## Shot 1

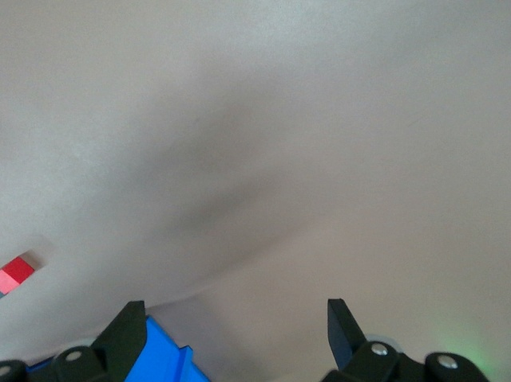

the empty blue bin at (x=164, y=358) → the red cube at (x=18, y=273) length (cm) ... 26.9
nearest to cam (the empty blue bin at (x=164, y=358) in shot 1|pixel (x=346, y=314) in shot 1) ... pixel (x=346, y=314) in shot 1
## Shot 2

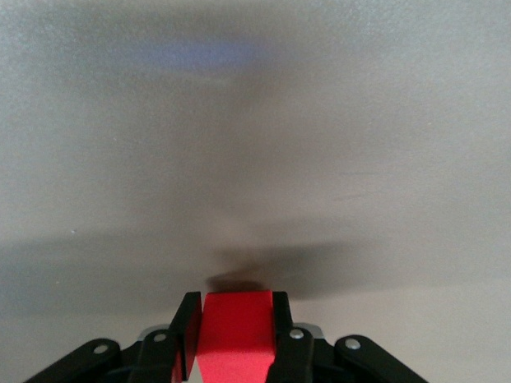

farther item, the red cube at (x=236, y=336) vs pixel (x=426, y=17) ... red cube at (x=236, y=336)
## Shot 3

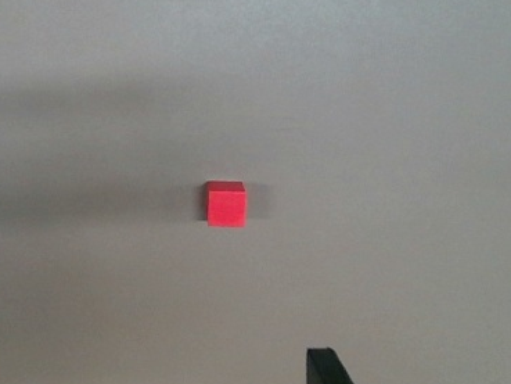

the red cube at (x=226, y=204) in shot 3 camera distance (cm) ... 50.7
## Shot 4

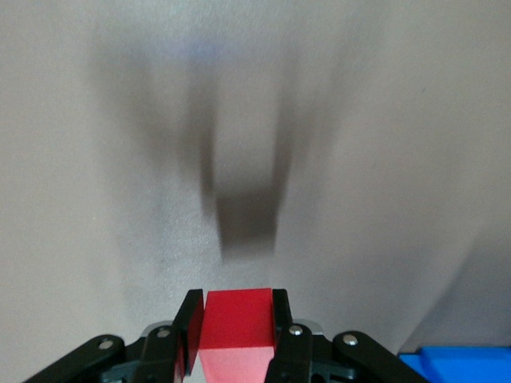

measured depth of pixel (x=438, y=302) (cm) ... 25.3
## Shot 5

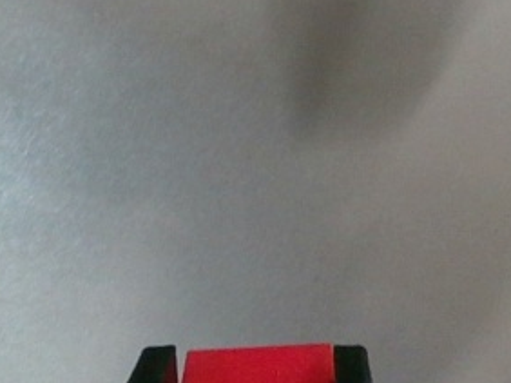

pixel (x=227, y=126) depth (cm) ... 22.7
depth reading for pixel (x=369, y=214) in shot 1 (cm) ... 46.8
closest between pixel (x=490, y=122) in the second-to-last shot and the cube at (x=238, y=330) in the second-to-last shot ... cube at (x=238, y=330) in the second-to-last shot
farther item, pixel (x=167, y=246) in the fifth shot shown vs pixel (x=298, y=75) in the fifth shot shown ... pixel (x=167, y=246) in the fifth shot shown
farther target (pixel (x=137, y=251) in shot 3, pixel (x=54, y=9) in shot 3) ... pixel (x=137, y=251) in shot 3
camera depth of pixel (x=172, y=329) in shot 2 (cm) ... 12.3
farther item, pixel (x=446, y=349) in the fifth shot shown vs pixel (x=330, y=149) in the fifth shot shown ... pixel (x=446, y=349) in the fifth shot shown
